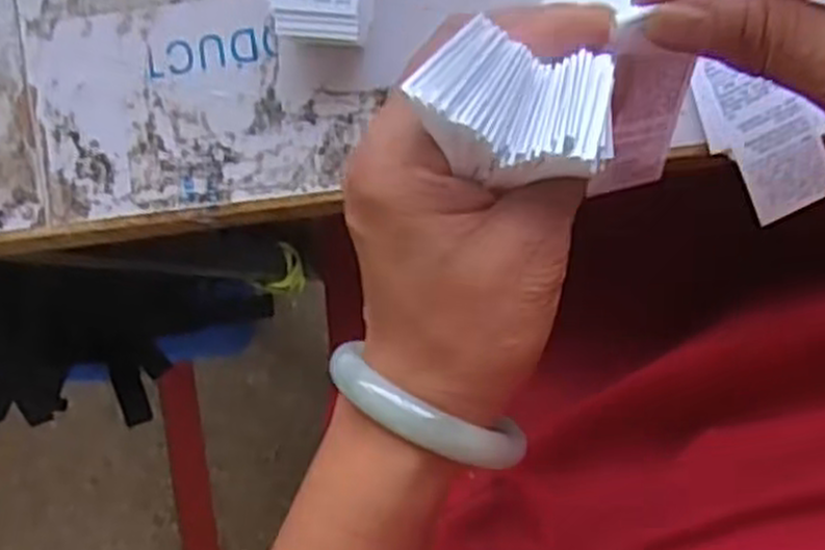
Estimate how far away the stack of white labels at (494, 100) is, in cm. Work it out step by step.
Edges: (400, 87), (613, 87)
Actual span ≈ 5.7 cm
Span in the image = 613 - 400 = 213 px
Focal length ≈ 830 px
Depth = focal length * actual span / span in the image = 830 * 5.7 / 213 = 22.2 cm
